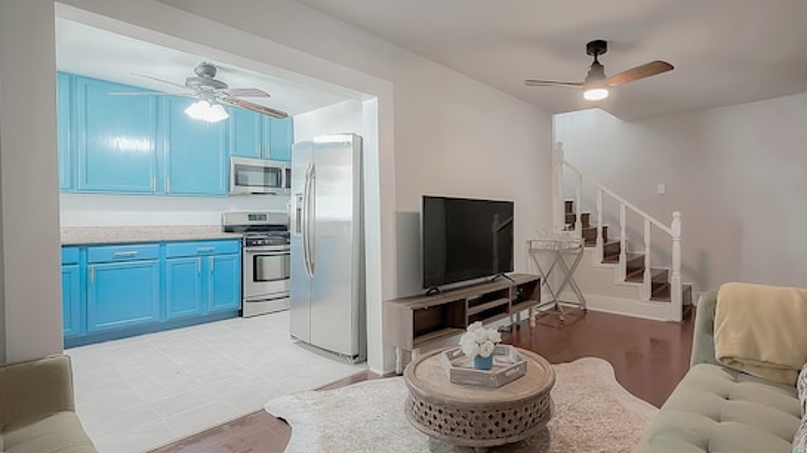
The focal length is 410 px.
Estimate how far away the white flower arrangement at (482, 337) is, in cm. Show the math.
Endpoints: (459, 340), (501, 340)
Physical size ≈ 20.2 cm
Size in the image = 501 - 459 = 42 px
Distance = focal length × physical size / size in the image = 410 × 20.2 / 42 = 197.2 cm
